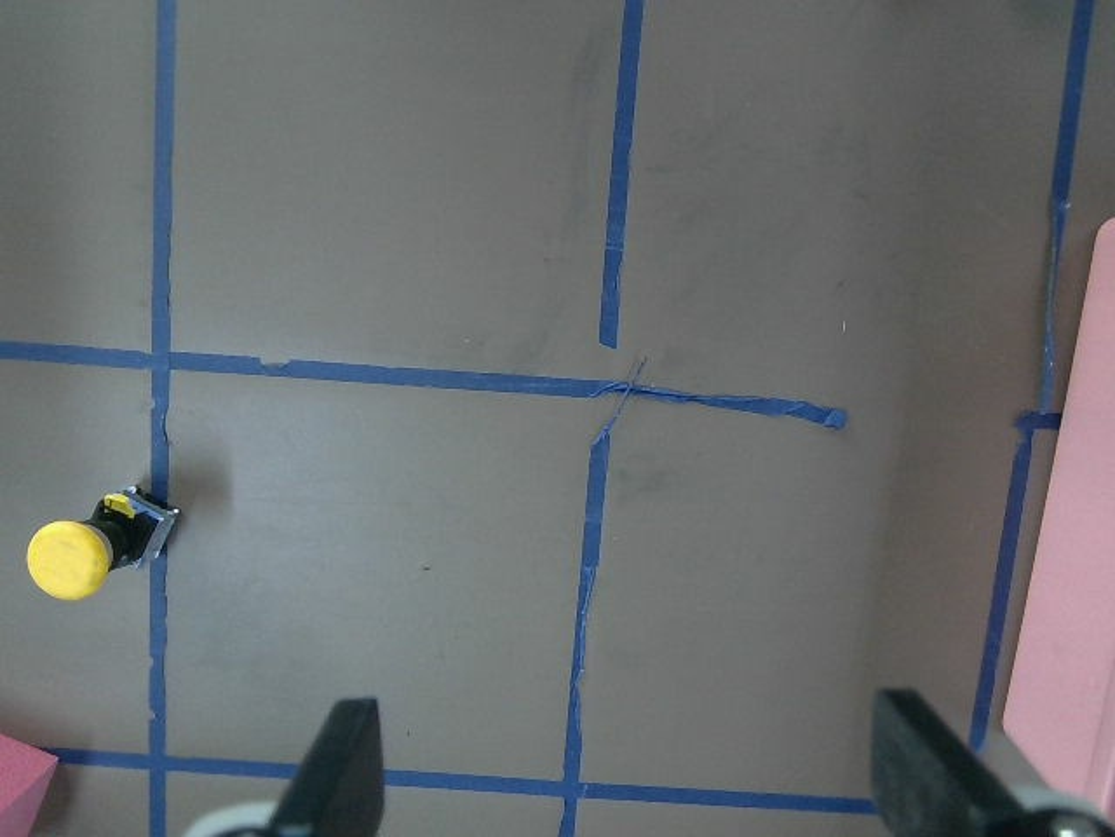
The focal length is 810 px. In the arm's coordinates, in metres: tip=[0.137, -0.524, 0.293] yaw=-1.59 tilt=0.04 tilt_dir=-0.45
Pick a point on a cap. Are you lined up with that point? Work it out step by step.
Cap: at (67, 553)
Where the gripper would land: (579, 487)
Error right in the image ≈ -0.243 m
Error up in the image ≈ -0.015 m
Image right, in the arm's axes = (cos(yaw), sin(yaw)) = (cos(-1.59), sin(-1.59)) = (-0.019, -1.000)
Image up, in the arm's axes = (-sin(yaw), cos(yaw)) = (1.000, -0.019)
Move = error right × image right + error up × image up = -0.243 × (-0.019, -1.000) + (-0.015) × (1.000, -0.019) = (-0.010, 0.243) m
New position = tip + move = (0.137, -0.524) + (-0.010, 0.243) = (0.127, -0.281) m
Distance to move = √((-0.010)² + 0.243²) = 0.243 m
Lined up (within 0.02 m)? 0.243 ≥ 0.02, so no
